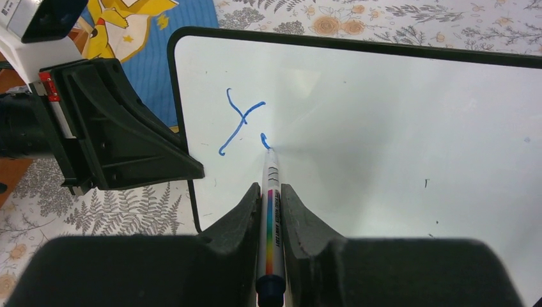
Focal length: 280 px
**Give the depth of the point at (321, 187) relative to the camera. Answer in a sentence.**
Judging by eye, the point at (321, 187) is 212 mm from the camera.

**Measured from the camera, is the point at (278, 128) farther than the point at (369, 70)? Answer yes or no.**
Yes.

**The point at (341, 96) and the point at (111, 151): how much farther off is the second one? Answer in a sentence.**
How much farther the point at (111, 151) is than the point at (341, 96) from the camera: 57 mm.

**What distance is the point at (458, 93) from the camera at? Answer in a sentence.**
The distance from the camera to the point at (458, 93) is 146 mm.

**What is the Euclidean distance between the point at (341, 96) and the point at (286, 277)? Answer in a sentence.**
Measured in 3D, the distance from the point at (341, 96) to the point at (286, 277) is 118 mm.

